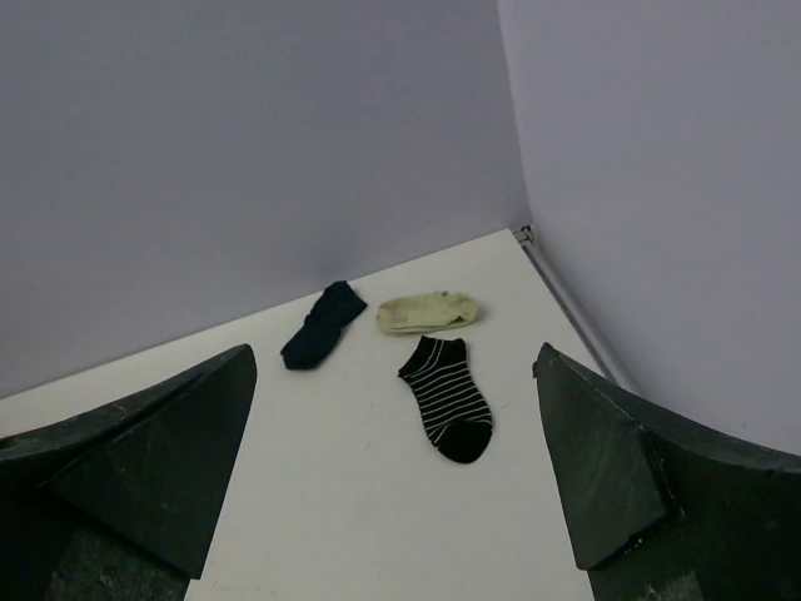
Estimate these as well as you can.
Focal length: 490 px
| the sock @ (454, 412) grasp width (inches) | 2.9 |
